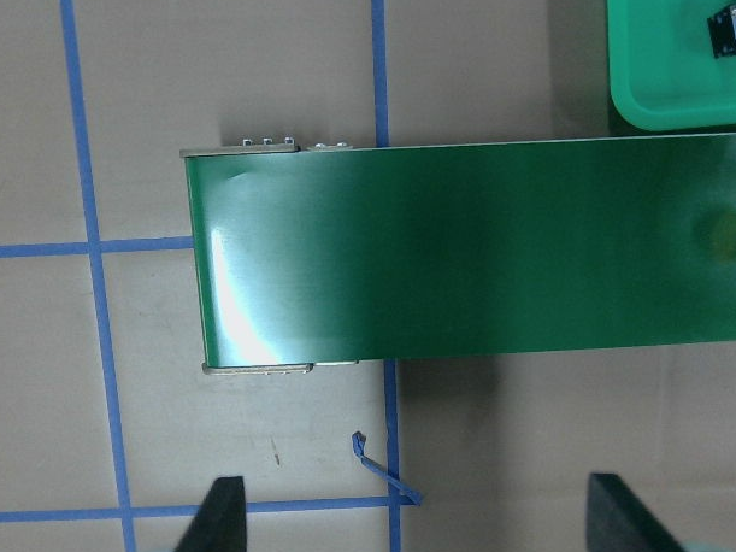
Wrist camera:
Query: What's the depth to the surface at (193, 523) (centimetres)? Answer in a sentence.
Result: The depth is 12.1cm.
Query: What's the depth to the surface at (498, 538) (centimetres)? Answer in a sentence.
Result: The depth is 50.5cm.
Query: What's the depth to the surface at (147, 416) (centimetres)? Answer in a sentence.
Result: The depth is 48.5cm.
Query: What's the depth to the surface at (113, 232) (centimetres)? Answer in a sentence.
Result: The depth is 45.9cm.
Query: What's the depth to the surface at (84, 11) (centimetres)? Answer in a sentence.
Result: The depth is 43.2cm.
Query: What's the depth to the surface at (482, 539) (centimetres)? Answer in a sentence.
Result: The depth is 50.6cm.
